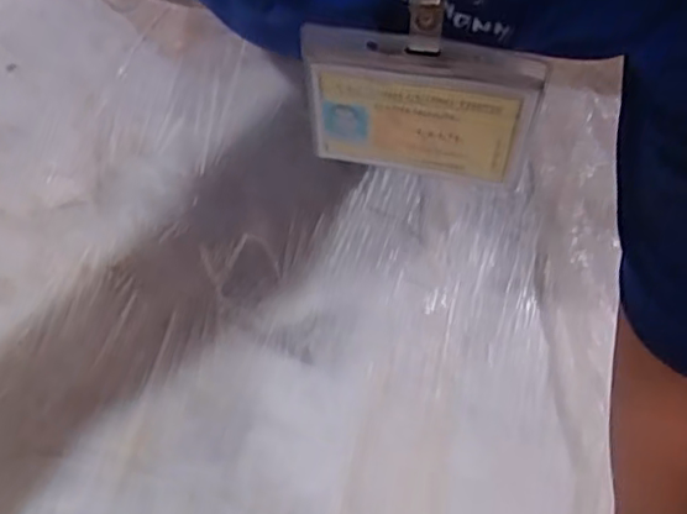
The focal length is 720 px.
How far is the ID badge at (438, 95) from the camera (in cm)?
31.2
